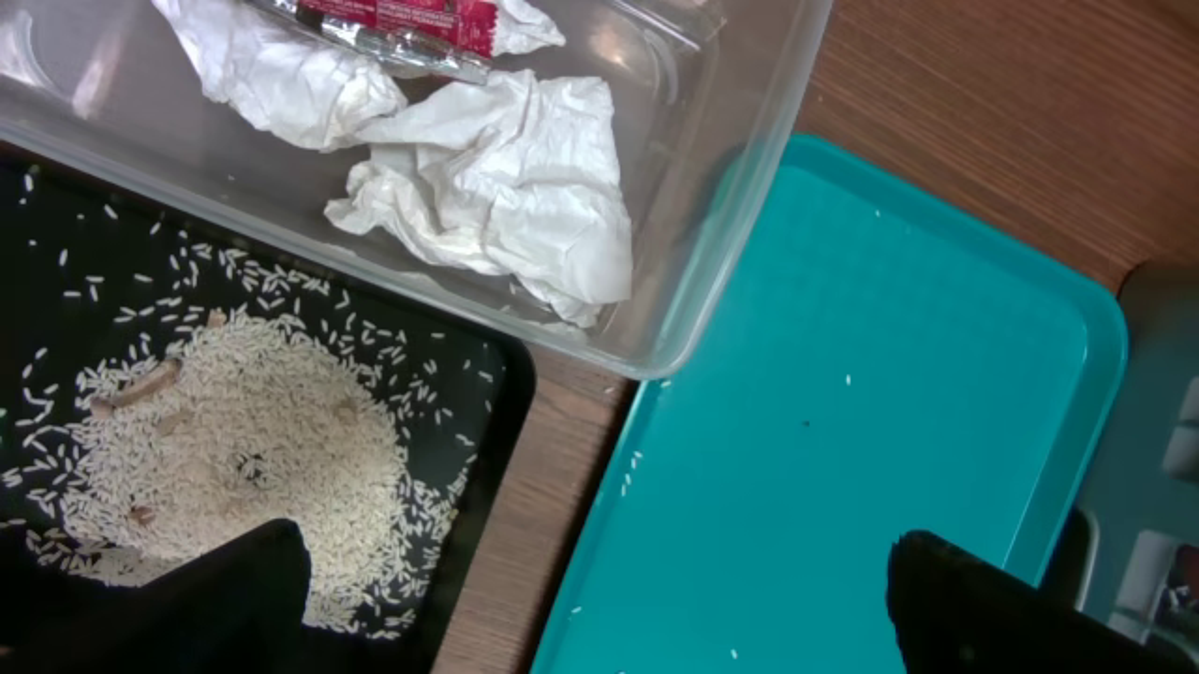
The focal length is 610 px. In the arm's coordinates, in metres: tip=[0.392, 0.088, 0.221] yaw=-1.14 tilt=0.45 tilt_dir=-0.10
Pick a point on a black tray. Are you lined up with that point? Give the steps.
Black tray: pixel (57, 324)
Going straight down, the gripper lands at: (496, 373)
Error right in the image ≈ -0.193 m
Error up in the image ≈ 0.026 m
Image right, in the arm's axes = (cos(yaw), sin(yaw)) = (cos(-1.14), sin(-1.14)) = (0.418, -0.909)
Image up, in the arm's axes = (-sin(yaw), cos(yaw)) = (0.909, 0.418)
Move = error right * image right + error up * image up = -0.193 * (0.418, -0.909) + 0.026 * (0.909, 0.418) = (-0.057, 0.186) m
Target = tip + move = (0.392, 0.088) + (-0.057, 0.186) = (0.335, 0.274) m
Distance to move = sqrt((-0.057)^2 + 0.186^2) = 0.195 m
Lined up (within 0.02 m)? 0.195 >= 0.02, so no
